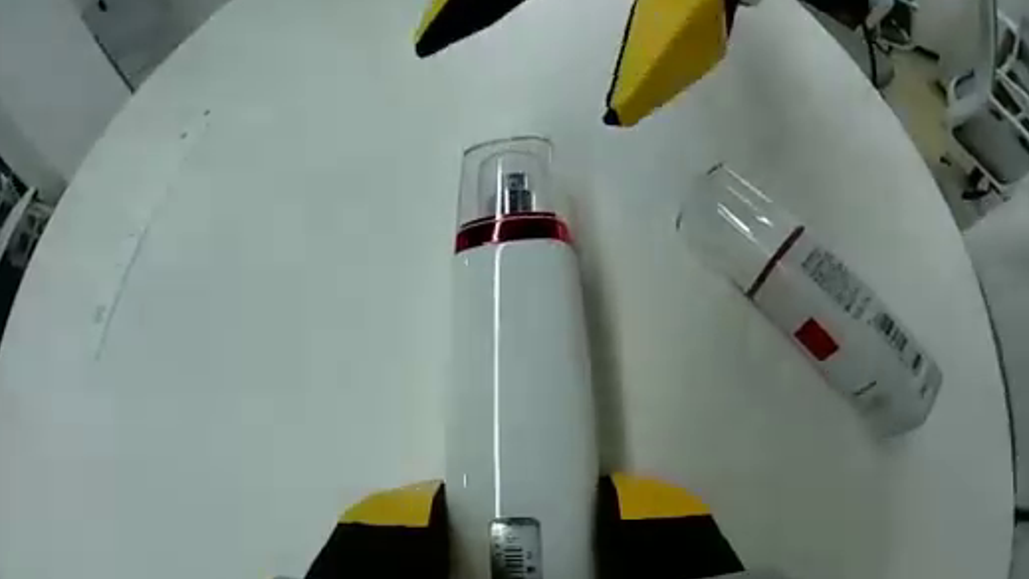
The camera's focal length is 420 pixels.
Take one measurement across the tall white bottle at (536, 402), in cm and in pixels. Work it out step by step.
True size ~ 3.7 cm
Edge pixels: (451, 404), (592, 401)
Apparent size = sqrt((592 - 451)**2 + (404 - 401)**2) = 141 px
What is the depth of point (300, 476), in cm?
13.6
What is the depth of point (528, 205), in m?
0.130
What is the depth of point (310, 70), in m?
0.298
